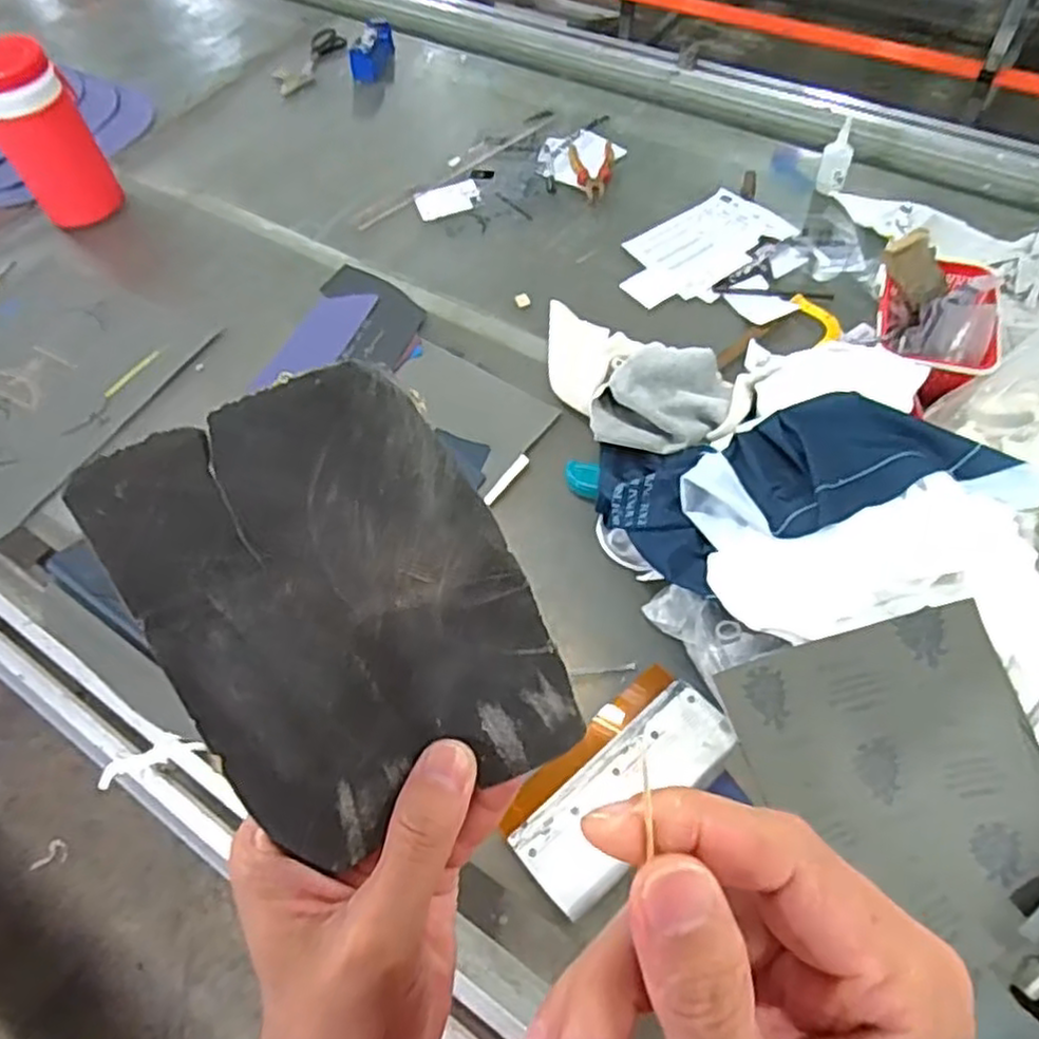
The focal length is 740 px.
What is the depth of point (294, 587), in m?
0.229
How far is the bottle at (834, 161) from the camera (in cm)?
116.9
